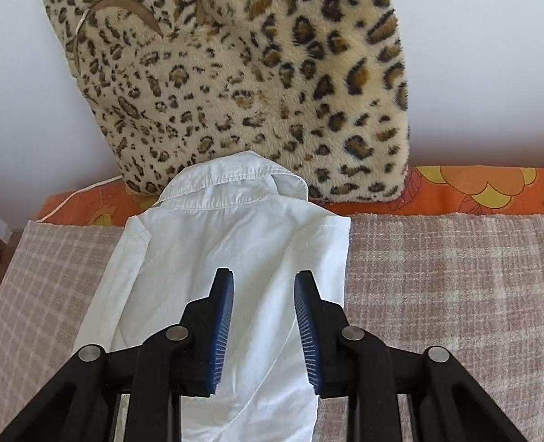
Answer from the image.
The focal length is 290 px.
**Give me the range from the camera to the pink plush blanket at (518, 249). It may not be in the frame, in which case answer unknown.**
unknown

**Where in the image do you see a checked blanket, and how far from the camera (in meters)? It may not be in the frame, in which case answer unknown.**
(493, 308), 0.182 meters

